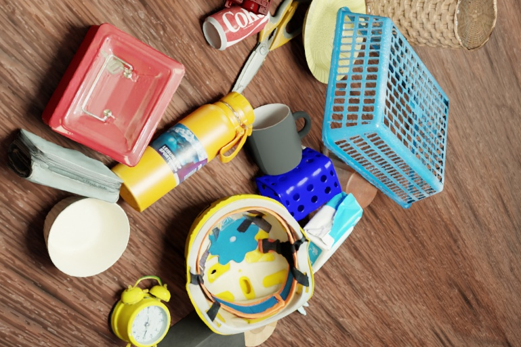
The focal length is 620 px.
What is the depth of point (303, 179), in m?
1.032
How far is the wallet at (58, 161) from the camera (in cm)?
81.7
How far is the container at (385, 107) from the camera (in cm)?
112.3
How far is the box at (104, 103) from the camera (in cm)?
83.9
